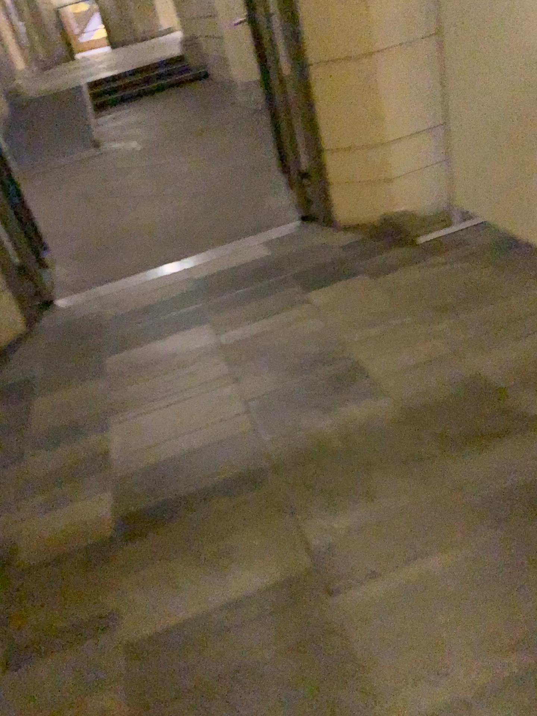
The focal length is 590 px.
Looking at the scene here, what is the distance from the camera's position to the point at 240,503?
5.65 ft

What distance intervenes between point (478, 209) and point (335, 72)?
3.19 feet

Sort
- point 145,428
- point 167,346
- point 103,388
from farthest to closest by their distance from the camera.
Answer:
point 167,346, point 103,388, point 145,428

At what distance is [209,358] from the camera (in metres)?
2.45

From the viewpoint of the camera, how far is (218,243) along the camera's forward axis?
3568 millimetres

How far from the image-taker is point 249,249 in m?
3.37

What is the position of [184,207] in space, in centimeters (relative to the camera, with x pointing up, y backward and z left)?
(105, -432, 60)

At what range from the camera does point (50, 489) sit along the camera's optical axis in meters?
1.98

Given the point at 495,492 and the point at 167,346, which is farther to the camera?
the point at 167,346

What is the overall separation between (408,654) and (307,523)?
44 centimetres

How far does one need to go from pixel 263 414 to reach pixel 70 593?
0.81 metres

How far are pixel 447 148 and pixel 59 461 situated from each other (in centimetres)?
209

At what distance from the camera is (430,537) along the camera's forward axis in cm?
147

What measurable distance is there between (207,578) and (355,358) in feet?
3.28

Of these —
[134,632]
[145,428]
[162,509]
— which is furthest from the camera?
[145,428]

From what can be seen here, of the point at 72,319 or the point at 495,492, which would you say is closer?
the point at 495,492

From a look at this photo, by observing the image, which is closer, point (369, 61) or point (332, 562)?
point (332, 562)

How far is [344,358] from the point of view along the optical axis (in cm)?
222

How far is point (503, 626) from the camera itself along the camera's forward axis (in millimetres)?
1248

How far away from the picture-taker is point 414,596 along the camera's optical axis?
135 cm

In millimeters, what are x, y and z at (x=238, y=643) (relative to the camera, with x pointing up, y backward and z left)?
(-667, -1350, 67)

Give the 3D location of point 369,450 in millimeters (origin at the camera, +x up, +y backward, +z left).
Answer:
(-301, -1783, -307)

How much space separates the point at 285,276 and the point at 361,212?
632mm
